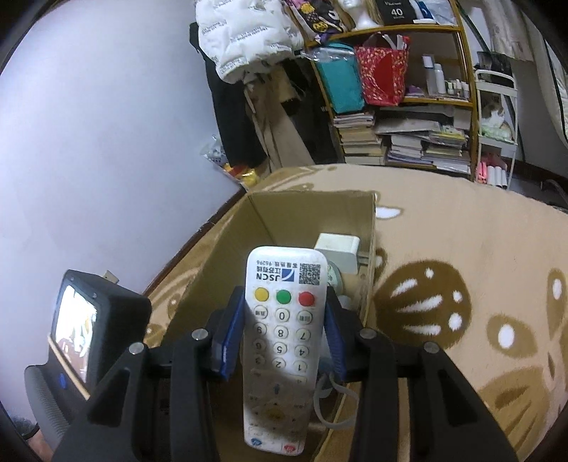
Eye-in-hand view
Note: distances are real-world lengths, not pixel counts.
Euclidean the spot at 382,96–the spot at 230,111 ... 658 mm.
the spot at 166,197 depth estimate ... 1017 mm.
greater camera distance (the spot at 230,111, the spot at 382,96) ... The spot at 230,111.
distance camera to the spot at 263,290 ... 109 mm.
